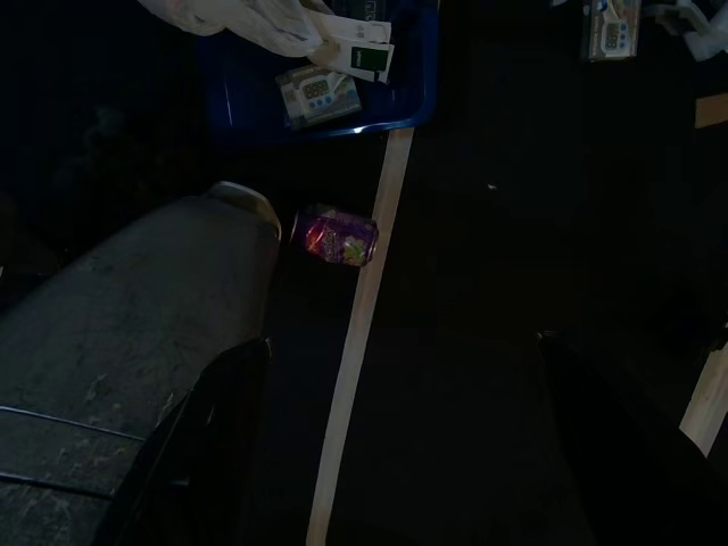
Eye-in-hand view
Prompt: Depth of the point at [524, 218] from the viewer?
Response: 55.8 cm

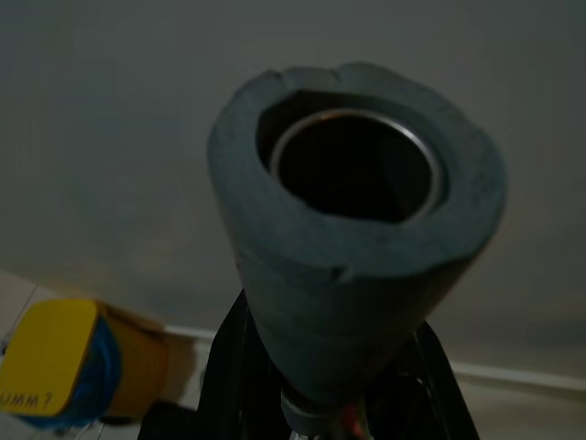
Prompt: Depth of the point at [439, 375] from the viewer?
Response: 6.7 cm

